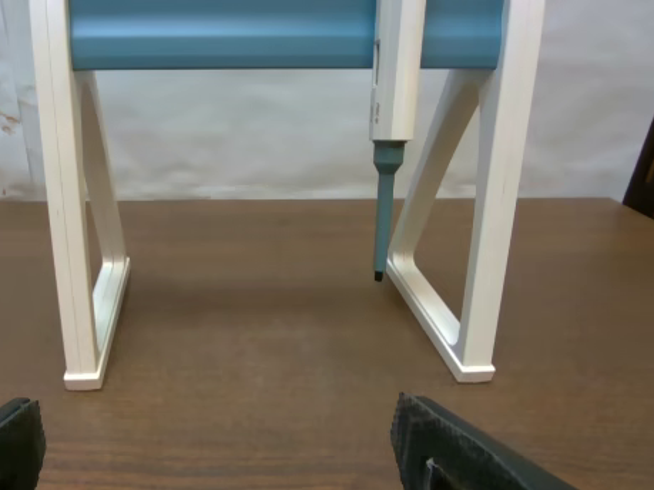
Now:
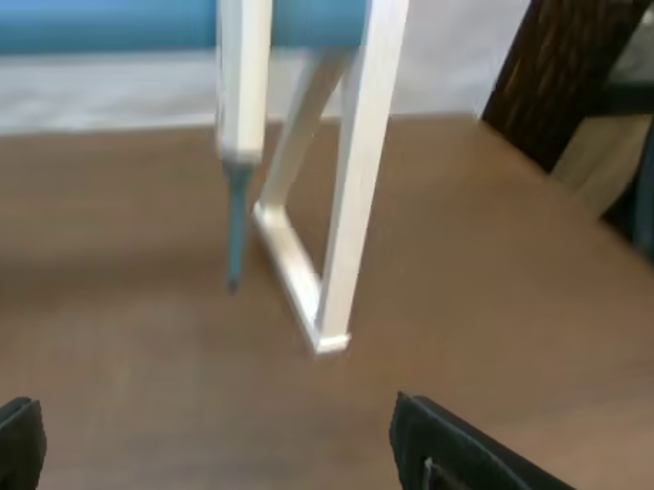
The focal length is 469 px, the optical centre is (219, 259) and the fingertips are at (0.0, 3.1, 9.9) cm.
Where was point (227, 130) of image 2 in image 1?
[384, 122]
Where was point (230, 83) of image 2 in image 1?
[387, 81]
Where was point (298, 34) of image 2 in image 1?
[442, 54]
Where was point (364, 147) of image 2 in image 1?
[504, 155]
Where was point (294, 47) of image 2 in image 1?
[437, 70]
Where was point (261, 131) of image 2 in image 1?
[414, 124]
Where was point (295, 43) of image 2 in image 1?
[439, 64]
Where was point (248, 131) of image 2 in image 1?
[404, 121]
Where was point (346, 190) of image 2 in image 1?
[487, 201]
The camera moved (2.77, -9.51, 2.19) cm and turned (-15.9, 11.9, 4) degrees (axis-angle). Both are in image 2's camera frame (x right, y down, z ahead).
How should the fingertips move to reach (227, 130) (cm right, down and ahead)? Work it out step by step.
In image 1: (384, 122)
Lens distortion: small
With the camera's turn undone = (384, 122) rotated by (15.9, -11.9, -4) degrees = (279, -34)
Parallax in y = -34 − 130 = -164 px
Pixels from centre = -34 − 259 = -293 px
Depth = (focal length × move down − pixels from centre × move ahead) / parallax = (469 × (-9.51) − (-293) × 2.19) / (-164) = (-4460.19 − (-641.67)) / (-164) = -3818.52 / (-164) = 23.3 cm
Right of the camera = (x − centre x) × depth / focal length = (227 − 219) × 23.3 / 469 = 0.4 cm
Down from the camera = (y − centre y) × depth / focal length = (130 − 259) × 23.3 / 469 = -6.4 cm
From the fingertips = (right, down, depth) − fingertips = (0.4, -6.4, 23.3) − (0.0, 3.1, 9.9) = (0.4, -9.5, 13.4) cm
Between the fingers? no
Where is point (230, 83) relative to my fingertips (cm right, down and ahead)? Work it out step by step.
In image 1: (387, 81)
Lens distortion: small
With the camera's turn undone = (387, 81) rotated by (15.9, -11.9, -4) degrees = (282, -85)
Parallax in y = -85 − 83 = -168 px
Pixels from centre = -85 − 259 = -344 px
Depth = (focal length × move down − pixels from centre × move ahead) / parallax = (469 × (-9.51) − (-344) × 2.19) / (-168) = (-4460.19 − (-753.36)) / (-168) = -3706.83 / (-168) = 22.1 cm
Right of the camera = (x − centre x) × depth / focal length = (230 − 219) × 22.1 / 469 = 0.5 cm
Down from the camera = (y − centre y) × depth / focal length = (83 − 259) × 22.1 / 469 = -8.3 cm
From the fingertips = (right, down, depth) − fingertips = (0.5, -8.3, 22.1) − (0.0, 3.1, 9.9) = (0.5, -11.4, 12.2) cm
Between the fingers? no
